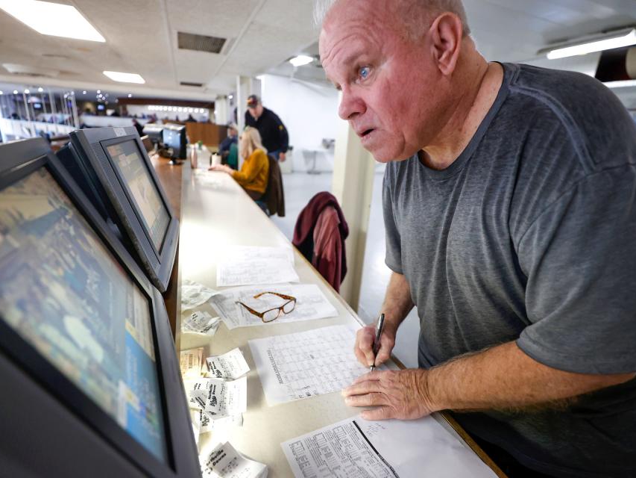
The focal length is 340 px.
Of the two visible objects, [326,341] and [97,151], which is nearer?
[97,151]

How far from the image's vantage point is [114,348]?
1.21ft

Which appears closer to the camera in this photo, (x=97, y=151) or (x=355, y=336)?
(x=97, y=151)

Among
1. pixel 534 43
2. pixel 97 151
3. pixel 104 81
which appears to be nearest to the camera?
pixel 97 151

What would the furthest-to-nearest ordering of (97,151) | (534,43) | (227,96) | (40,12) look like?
(227,96), (534,43), (40,12), (97,151)

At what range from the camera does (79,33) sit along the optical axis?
484 cm

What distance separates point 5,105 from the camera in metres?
18.5

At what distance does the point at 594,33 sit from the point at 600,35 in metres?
0.09

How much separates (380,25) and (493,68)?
291 millimetres

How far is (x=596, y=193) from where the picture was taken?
575 mm

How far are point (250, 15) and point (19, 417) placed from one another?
433cm

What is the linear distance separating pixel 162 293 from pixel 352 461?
587 mm

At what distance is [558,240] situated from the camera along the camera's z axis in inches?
24.1

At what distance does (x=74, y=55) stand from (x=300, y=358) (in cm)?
838

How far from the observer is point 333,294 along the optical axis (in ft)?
4.05

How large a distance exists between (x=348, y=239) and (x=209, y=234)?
5.05 feet

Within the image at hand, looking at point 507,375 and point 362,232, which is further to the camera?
point 362,232

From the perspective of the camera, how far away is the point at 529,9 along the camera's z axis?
3.80m

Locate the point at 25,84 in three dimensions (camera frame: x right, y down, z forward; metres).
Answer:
(-10.96, -5.77, 12.53)

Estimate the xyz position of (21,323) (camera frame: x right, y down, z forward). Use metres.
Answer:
(-0.22, 0.06, 0.25)

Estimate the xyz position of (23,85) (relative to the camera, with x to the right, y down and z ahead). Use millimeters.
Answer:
(-11366, -5912, 12896)

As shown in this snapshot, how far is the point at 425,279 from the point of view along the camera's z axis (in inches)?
38.4

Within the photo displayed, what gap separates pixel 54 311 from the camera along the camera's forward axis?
11.9 inches
